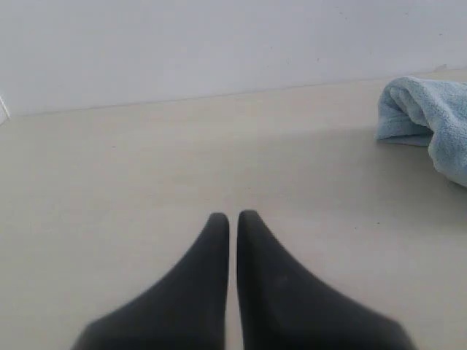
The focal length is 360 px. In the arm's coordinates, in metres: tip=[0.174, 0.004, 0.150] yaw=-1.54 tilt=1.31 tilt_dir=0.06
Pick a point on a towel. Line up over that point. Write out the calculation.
Towel: pixel (430, 120)
Going straight down, the gripper lands: below the image
Offset right in the image ≈ 0.192 m
Offset up in the image ≈ 0.246 m
Image right, in the arm's axes = (cos(yaw), sin(yaw)) = (cos(-1.54), sin(-1.54)) = (0.031, -1.000)
Image up, in the arm's axes = (-sin(yaw), cos(yaw)) = (1.000, 0.031)
Move = offset right × image right + offset up × image up = 0.192 × (0.031, -1.000) + 0.246 × (1.000, 0.031) = (0.252, -0.184) m
New position = tip + move = (0.174, 0.004) + (0.252, -0.184) = (0.426, -0.180) m
Length of the move = √(0.252² + (-0.184)²) = 0.312 m
Already lined up (within 0.02 m)? 0.312 ≥ 0.02, so no
